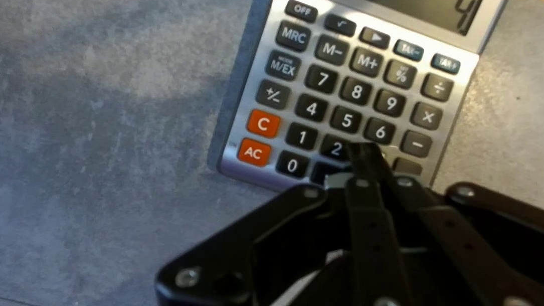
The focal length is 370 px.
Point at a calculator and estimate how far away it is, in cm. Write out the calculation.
Pixel: (347, 102)
Edges: (265, 25), (466, 91)
Span in the image = √((466 − 265)² + (91 − 25)²) = 212 px
Actual span ≈ 10.1 cm
Distance = focal length × actual span / span in the image = 370 × 10.1 / 212 = 17.6 cm
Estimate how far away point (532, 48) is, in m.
0.20
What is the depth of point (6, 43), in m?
0.17
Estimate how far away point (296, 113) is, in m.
0.17
